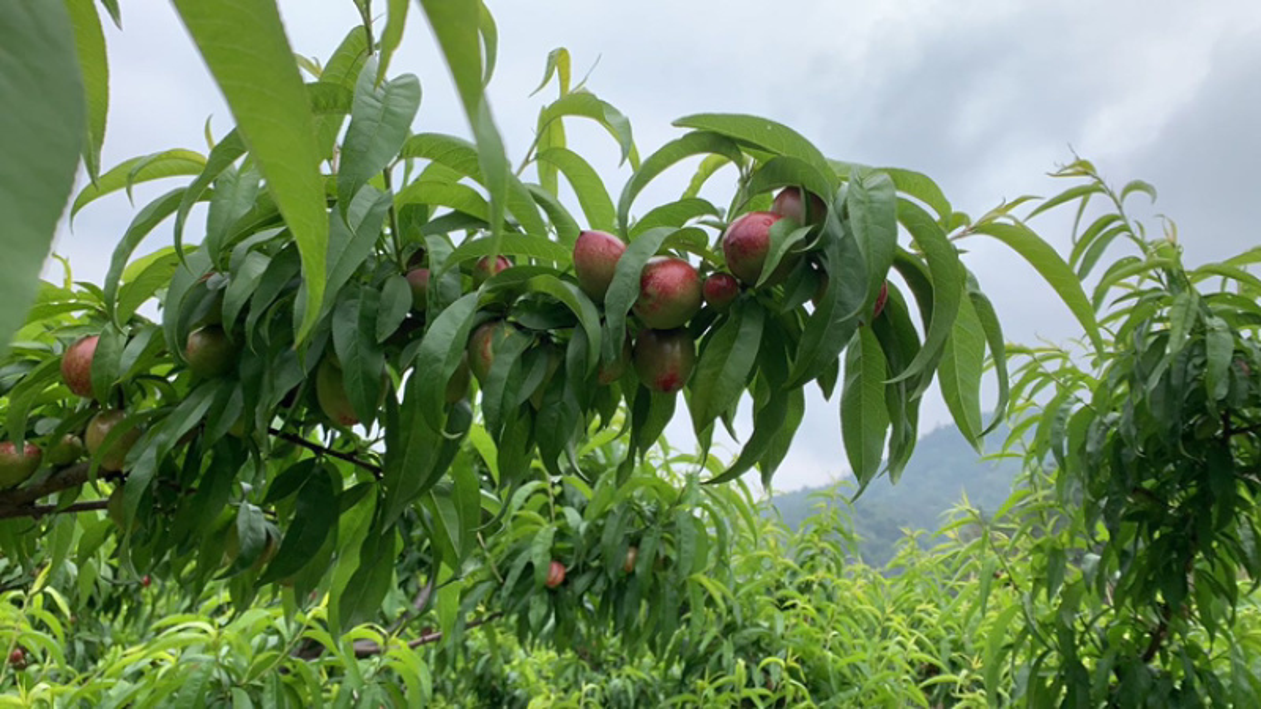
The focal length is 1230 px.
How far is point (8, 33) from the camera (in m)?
0.379
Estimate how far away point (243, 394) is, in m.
1.003
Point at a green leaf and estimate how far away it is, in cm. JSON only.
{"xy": [940, 285], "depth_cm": 86.8}
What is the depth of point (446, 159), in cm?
103.2
